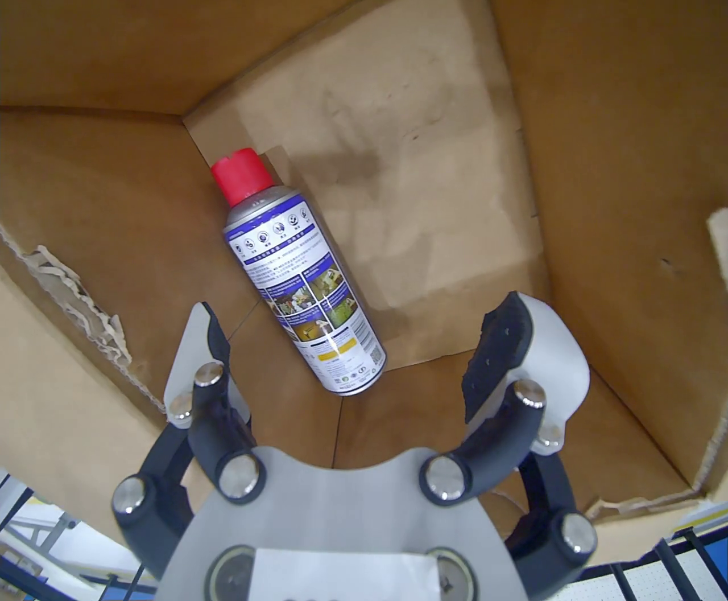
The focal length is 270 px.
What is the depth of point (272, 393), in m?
0.19
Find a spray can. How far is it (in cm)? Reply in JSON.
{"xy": [301, 284], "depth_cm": 18.1}
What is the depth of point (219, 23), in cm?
11.9
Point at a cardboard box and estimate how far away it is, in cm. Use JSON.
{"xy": [114, 183], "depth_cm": 13.1}
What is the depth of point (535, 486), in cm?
7.0
